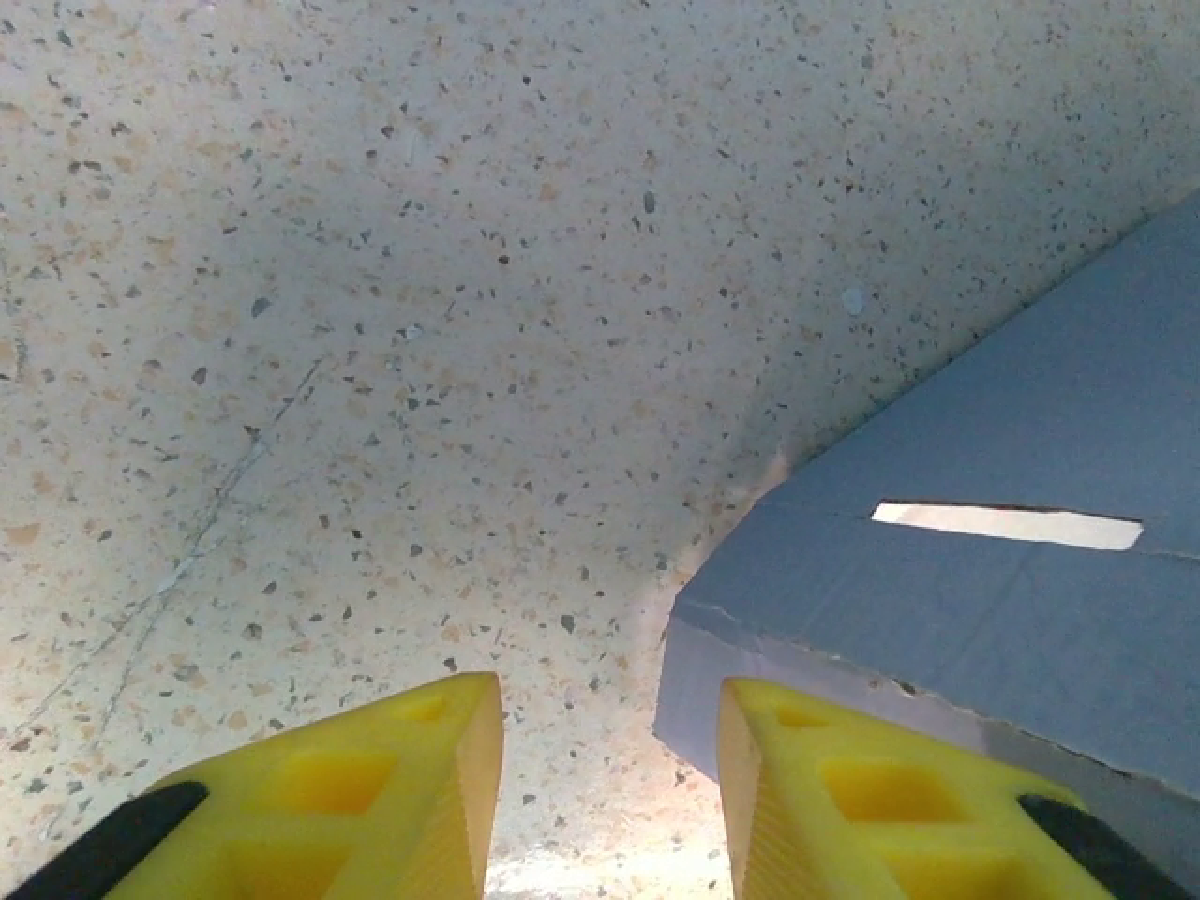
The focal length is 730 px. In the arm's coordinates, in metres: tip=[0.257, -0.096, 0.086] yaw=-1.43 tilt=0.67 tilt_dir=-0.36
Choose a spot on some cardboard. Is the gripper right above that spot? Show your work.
Cardboard: pixel (1047, 657)
Where the gripper would land: (494, 633)
Error right in the image ≈ 0.052 m
Error up in the image ≈ 0.008 m, ignoring height (the point only appears below the landing spot because of the viewpoint)
Image right, in the arm's axes = (cos(yaw), sin(yaw)) = (cos(-1.43), sin(-1.43)) = (0.140, -0.990)
Image up, in the arm's axes = (-sin(yaw), cos(yaw)) = (0.990, 0.140)
Move = error right × image right + error up × image up = 0.052 × (0.140, -0.990) + 0.008 × (0.990, 0.140) = (0.015, -0.050) m
Goal = tip + move = (0.257, -0.096) + (0.015, -0.050) = (0.272, -0.146) m
Length of the move = √(0.015² + (-0.050)²) = 0.052 m
Lined up (within 0.02 m)? 0.052 ≥ 0.02, so no
